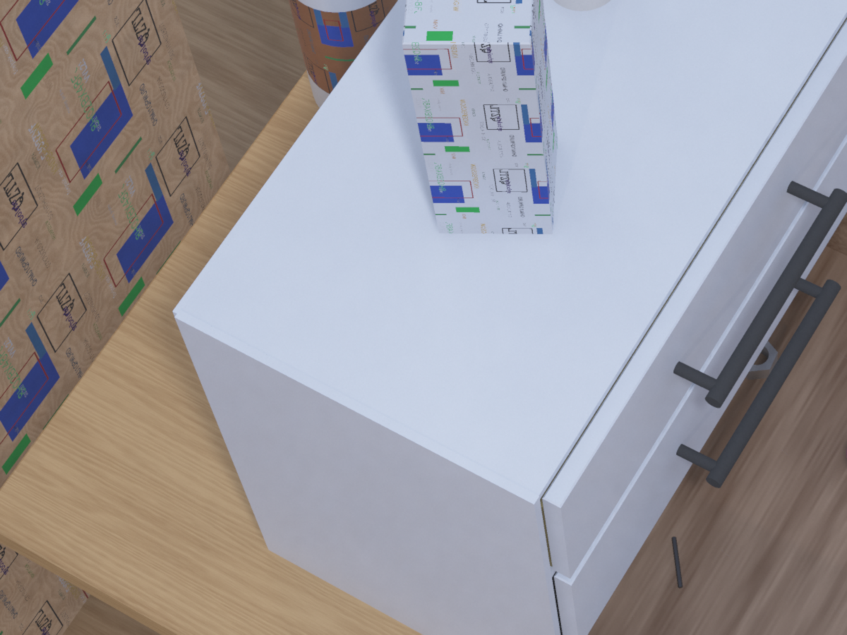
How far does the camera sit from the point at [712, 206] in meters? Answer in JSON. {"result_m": 1.46}
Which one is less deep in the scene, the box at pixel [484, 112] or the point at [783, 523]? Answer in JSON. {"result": "box at pixel [484, 112]"}
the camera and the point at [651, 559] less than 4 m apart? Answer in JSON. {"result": true}
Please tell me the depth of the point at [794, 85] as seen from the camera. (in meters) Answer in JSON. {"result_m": 1.50}
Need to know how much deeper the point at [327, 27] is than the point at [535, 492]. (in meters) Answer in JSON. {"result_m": 0.43}
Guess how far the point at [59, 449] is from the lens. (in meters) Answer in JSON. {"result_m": 1.83}
